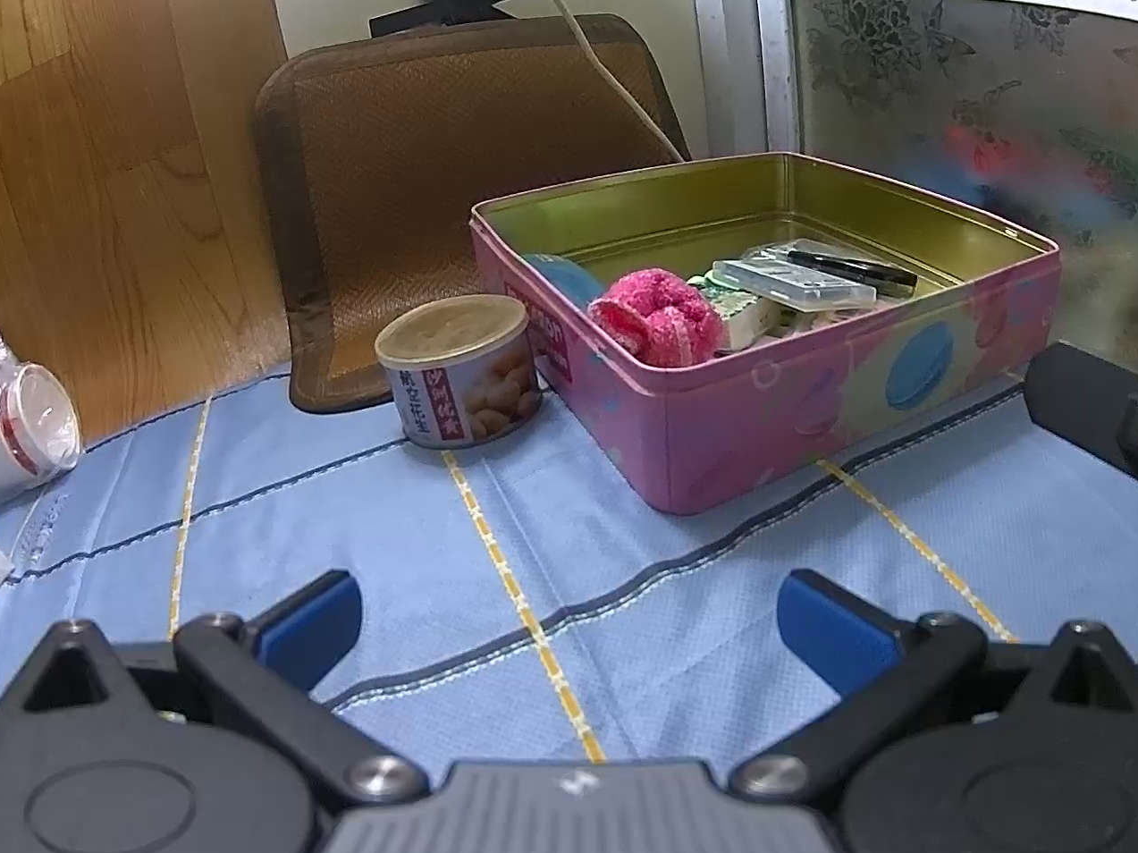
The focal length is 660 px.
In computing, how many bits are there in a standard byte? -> Eight bits
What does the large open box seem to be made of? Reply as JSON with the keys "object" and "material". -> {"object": "open box", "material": "metal"}
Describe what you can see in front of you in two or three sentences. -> My open gripper is over a table covered with a cloth patterned with crossing lines. Ahead of me are a round can with Chinese writing and an open box holding a fuzzy item, a clear plastic case and other small things. Behind them a mat leans upright, with wood-grain panelling on the left and a patterned glass pane on the right.
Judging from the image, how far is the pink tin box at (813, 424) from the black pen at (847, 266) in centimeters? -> Approx. 14.8 cm
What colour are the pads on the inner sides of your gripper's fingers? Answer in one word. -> Blue
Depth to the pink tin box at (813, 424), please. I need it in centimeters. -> Approx. 28.6 cm
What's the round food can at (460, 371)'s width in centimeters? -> Approx. 7.8 cm
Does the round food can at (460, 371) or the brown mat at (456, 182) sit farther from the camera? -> The brown mat
